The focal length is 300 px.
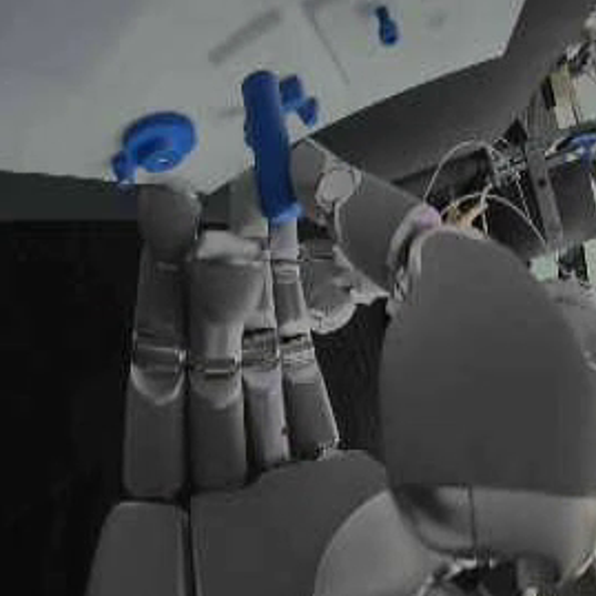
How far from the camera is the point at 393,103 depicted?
30.0 centimetres

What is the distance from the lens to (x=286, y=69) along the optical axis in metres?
0.197

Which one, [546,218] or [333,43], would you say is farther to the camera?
[546,218]

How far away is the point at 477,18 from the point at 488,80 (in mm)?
146

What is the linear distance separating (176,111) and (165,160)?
40mm

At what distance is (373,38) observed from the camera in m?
0.179

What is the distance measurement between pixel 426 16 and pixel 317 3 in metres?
0.085

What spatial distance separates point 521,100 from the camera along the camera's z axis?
13.54 inches

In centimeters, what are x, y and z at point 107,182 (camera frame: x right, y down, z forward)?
(-19.9, -9.1, 26.7)

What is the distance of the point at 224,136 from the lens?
268 mm

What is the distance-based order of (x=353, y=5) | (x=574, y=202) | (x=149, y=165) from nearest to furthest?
1. (x=353, y=5)
2. (x=149, y=165)
3. (x=574, y=202)

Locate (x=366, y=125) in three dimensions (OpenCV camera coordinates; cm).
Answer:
(8.4, -17.6, 34.5)

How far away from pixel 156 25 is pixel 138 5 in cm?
1.7

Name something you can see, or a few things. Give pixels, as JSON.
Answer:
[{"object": "slim blue peg", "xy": [271, 145]}]

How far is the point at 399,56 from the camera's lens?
0.681 ft

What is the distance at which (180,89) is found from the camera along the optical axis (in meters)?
0.182

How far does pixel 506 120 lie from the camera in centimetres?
42.4

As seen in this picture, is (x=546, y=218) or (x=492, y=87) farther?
(x=546, y=218)
